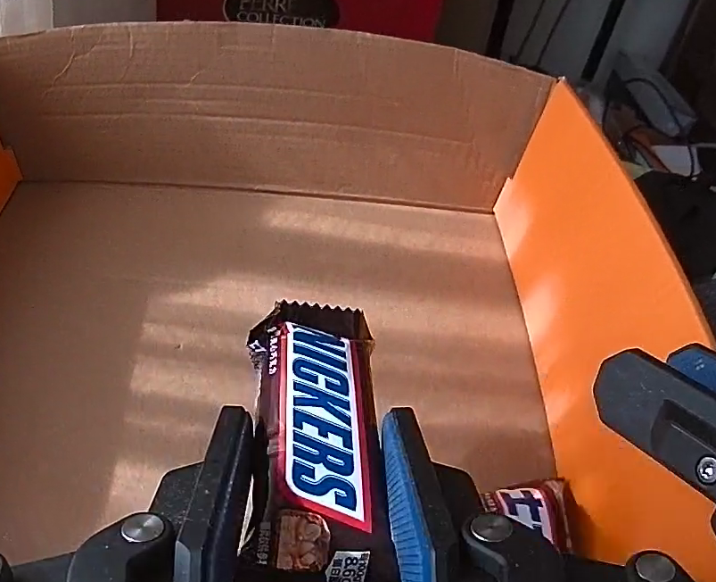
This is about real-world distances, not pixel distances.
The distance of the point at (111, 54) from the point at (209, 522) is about 230 millimeters.
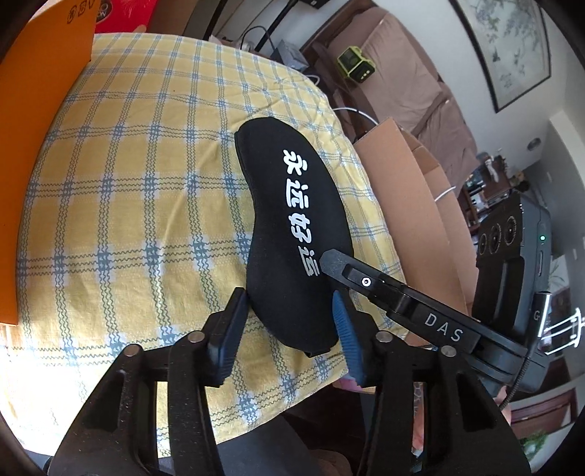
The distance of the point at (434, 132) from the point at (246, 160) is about 1364 millimeters.
